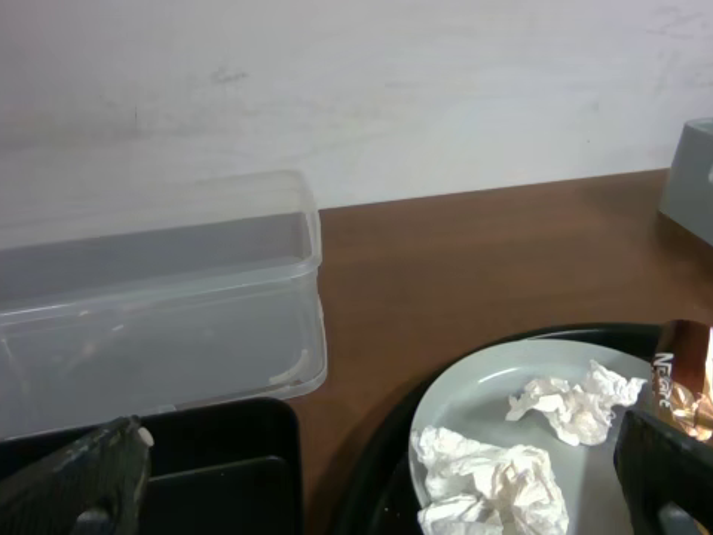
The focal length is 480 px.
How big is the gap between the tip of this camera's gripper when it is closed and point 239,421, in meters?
0.210

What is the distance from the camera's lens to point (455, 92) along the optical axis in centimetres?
57.9

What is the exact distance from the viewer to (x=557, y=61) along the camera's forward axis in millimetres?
575

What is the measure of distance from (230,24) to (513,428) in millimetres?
481

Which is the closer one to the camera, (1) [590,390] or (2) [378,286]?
(1) [590,390]

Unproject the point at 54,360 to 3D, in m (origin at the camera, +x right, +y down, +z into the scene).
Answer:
(-0.180, 0.056, 0.298)

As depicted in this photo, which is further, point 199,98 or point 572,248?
point 199,98

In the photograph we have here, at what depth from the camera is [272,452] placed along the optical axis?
29.4cm

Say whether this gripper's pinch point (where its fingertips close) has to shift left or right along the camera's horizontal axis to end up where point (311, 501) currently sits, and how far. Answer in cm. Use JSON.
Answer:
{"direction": "left", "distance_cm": 3.0}

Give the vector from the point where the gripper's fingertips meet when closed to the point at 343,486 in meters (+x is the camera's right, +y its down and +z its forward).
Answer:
(-0.012, 0.091, 0.181)

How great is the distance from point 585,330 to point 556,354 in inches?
1.30

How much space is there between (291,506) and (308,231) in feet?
0.601

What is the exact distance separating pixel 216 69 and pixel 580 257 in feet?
1.430

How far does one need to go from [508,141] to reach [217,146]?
363 mm

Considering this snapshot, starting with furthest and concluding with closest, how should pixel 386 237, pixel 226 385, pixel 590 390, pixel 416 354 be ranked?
pixel 386 237 > pixel 416 354 > pixel 226 385 > pixel 590 390

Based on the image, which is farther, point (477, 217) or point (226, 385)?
point (477, 217)

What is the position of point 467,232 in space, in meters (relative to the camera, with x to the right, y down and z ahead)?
(0.126, -0.039, 0.542)

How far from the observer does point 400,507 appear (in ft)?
0.848

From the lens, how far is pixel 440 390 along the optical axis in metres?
0.300

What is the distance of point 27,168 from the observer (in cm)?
56.2

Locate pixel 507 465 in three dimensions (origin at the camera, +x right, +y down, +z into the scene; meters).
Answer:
(0.076, 0.099, 0.236)

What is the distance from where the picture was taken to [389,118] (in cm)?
58.4

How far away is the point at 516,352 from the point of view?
12.87 inches

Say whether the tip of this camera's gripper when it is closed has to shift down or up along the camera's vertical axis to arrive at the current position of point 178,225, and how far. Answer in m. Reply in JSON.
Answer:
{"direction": "up", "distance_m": 0.074}

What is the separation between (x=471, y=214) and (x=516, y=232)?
0.220ft

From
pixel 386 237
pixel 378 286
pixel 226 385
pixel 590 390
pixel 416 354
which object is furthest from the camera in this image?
pixel 386 237

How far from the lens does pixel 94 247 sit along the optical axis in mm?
465
